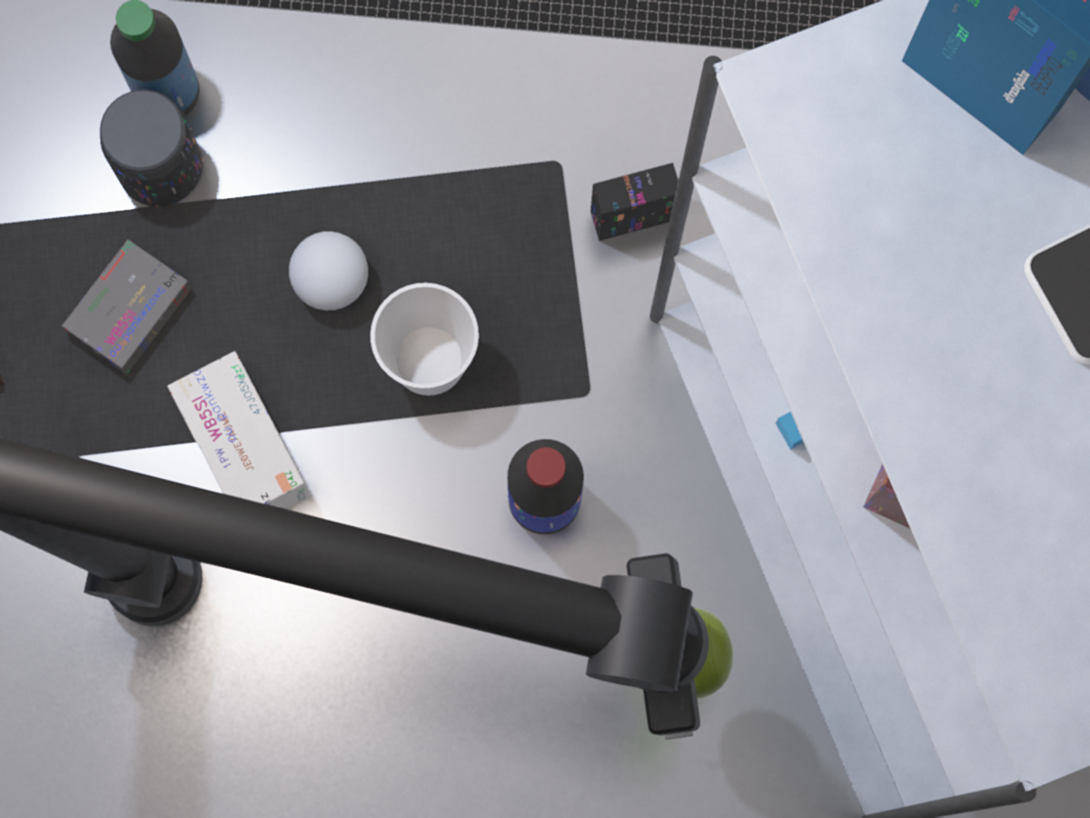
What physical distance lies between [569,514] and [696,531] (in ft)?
0.415

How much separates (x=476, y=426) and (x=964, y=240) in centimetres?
70.7

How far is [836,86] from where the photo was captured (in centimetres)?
142.3

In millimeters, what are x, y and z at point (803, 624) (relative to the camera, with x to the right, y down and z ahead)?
(217, 181, 1996)

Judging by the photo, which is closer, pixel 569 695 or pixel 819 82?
pixel 819 82

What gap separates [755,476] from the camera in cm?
202.1

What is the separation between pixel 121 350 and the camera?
201.4 cm

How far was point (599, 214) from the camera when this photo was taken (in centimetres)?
200.4

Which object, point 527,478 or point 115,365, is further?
point 115,365

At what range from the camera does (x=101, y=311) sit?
2021 mm

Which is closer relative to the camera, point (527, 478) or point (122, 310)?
point (527, 478)

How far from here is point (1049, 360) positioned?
4.565 ft

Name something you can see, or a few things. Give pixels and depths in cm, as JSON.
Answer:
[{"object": "cup", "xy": [424, 337], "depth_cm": 204.2}]

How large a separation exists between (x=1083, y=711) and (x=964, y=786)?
0.216m

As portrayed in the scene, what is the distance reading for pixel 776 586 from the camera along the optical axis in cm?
200.2

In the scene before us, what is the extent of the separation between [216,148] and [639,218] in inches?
14.80

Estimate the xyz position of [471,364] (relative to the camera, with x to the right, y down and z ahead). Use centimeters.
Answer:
(-6.3, -3.9, 204.2)

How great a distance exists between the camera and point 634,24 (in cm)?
274.6
